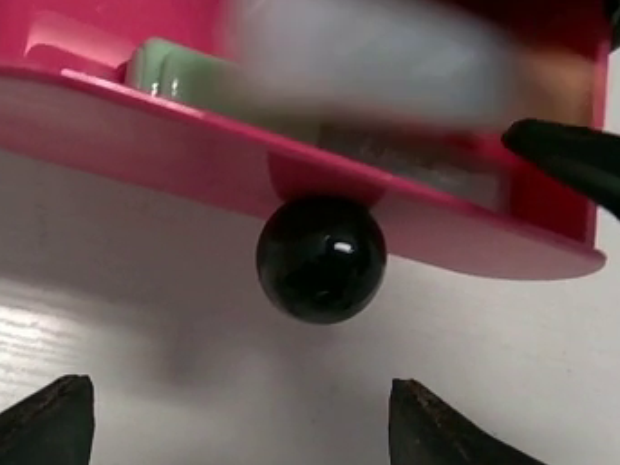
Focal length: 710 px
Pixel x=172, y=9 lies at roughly 18.1 cm from the camera.
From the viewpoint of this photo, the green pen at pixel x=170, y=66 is 15.9 cm away.
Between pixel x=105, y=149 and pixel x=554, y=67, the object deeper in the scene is pixel x=554, y=67.
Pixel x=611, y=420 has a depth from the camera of 36.0 cm.
